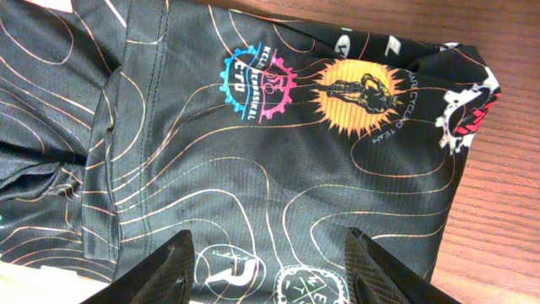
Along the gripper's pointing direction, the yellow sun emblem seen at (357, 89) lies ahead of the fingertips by 6.1 cm.
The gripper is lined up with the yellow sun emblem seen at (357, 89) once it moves 4.3 cm right and 4.3 cm up.
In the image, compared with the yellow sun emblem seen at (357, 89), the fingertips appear lower.
